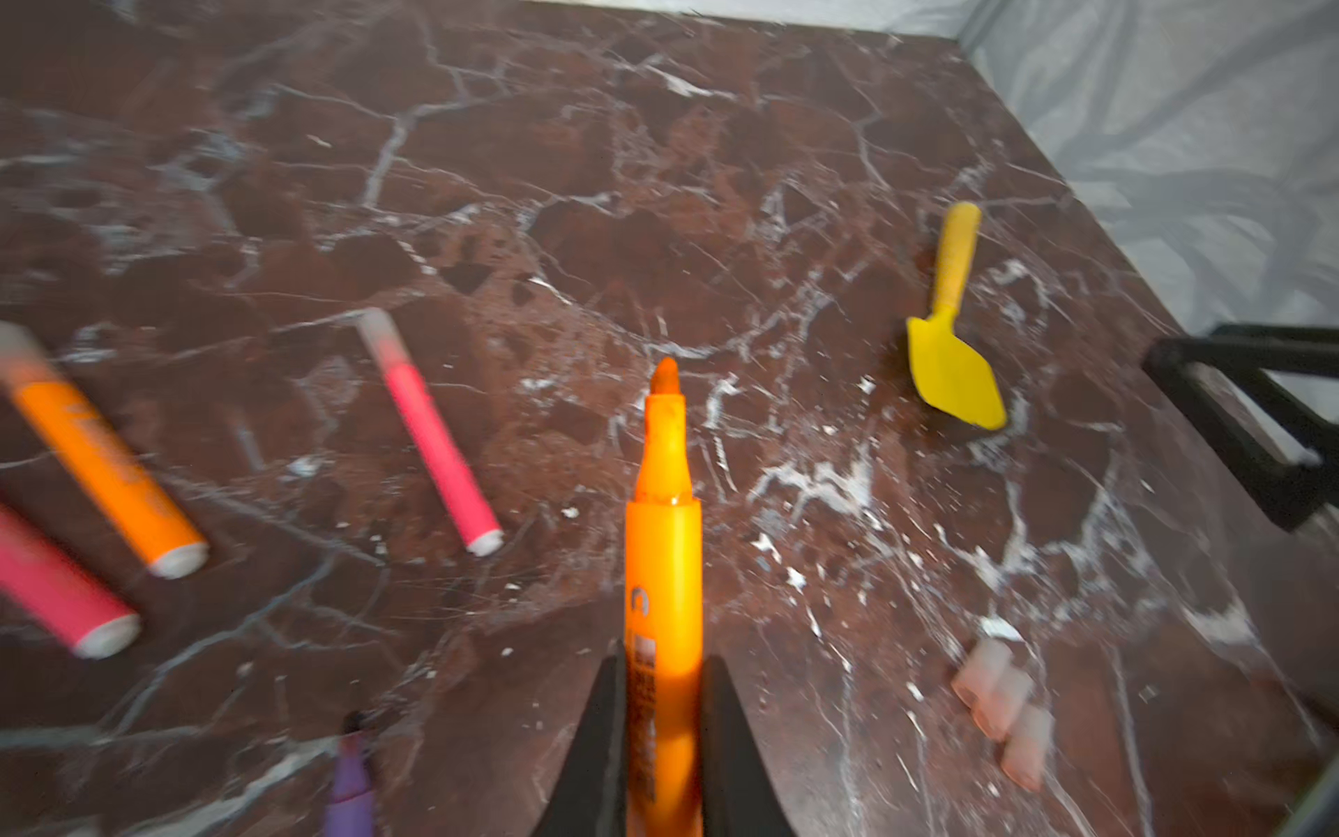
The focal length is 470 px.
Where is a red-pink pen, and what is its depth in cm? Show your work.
Location: (481, 533)
Endpoints: (367, 309), (491, 552)
Apparent size = √((491 - 367)² + (552 - 309)²) = 273 px
Real size ≈ 13.6 cm
Depth = focal length · real size / apparent size = 470 · 13.6 / 273 = 23.4 cm
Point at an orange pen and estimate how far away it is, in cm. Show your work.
Location: (662, 623)
Endpoints: (626, 597), (701, 597)
Apparent size = 701 - 626 = 75 px
Real size ≈ 1.3 cm
Depth = focal length · real size / apparent size = 470 · 1.3 / 75 = 8.1 cm
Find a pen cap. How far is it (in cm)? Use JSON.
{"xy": [379, 333], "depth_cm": 24.1}
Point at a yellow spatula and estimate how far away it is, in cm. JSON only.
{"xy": [950, 373], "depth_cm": 33.9}
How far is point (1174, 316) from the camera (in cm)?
47.2
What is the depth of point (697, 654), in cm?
8.0
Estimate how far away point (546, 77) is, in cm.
37.1
